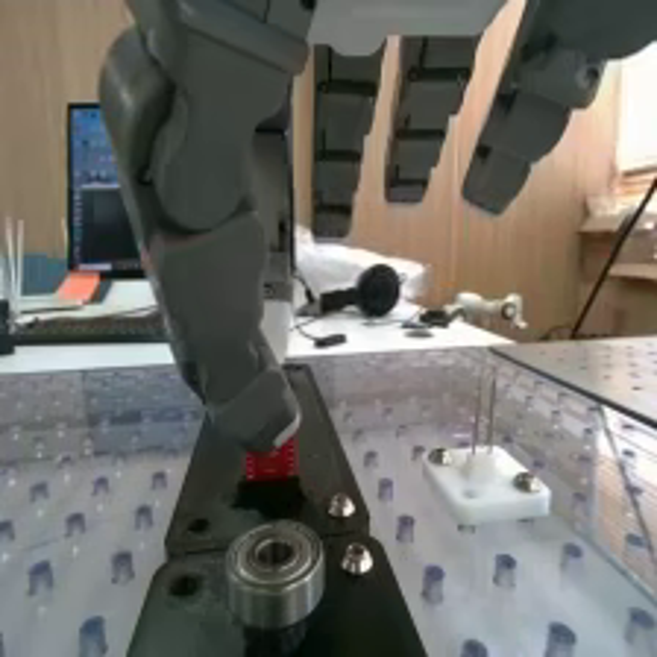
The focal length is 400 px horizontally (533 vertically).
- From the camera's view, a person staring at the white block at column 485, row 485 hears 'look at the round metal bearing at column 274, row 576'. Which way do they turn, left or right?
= left
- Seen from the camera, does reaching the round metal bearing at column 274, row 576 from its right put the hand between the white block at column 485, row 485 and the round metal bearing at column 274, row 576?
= yes
